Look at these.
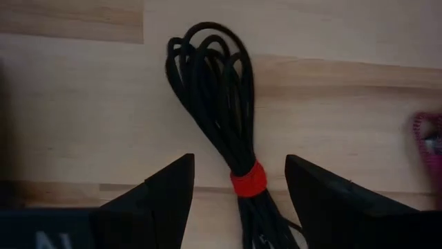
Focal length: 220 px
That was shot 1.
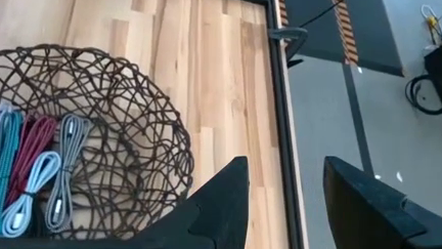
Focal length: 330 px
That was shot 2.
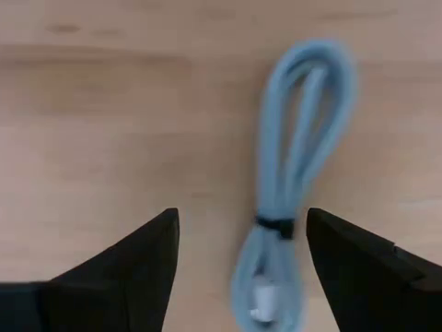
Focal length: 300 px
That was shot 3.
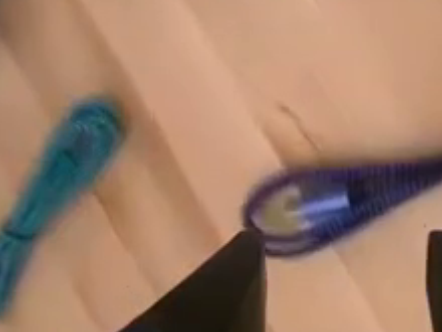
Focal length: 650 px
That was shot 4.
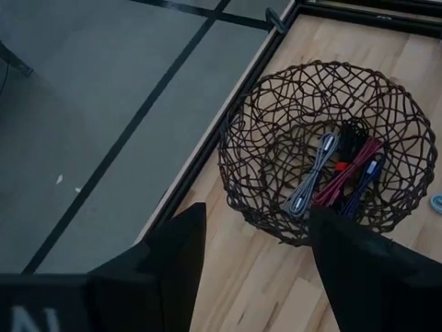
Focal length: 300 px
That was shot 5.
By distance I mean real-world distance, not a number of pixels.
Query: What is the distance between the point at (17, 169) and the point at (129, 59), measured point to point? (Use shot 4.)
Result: Around 9.4 cm.
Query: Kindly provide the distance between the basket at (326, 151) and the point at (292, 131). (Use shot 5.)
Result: That's roughly 8.8 cm.
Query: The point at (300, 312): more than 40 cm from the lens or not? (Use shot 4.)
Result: No.
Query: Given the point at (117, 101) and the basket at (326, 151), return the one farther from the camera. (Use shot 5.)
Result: The point at (117, 101).
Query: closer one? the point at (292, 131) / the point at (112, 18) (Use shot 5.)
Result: the point at (292, 131)
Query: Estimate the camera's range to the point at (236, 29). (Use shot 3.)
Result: The depth is 10.5 cm.
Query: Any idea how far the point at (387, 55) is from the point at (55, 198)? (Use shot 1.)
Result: ~25.3 cm
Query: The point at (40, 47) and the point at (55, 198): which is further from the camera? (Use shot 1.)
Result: Looks like the point at (55, 198).
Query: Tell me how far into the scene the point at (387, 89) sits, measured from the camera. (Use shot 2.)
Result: Around 216.6 cm.
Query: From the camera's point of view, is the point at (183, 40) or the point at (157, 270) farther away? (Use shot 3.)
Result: Probably the point at (183, 40).
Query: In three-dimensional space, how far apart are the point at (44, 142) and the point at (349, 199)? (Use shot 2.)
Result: Roughly 46.4 cm in a straight line.
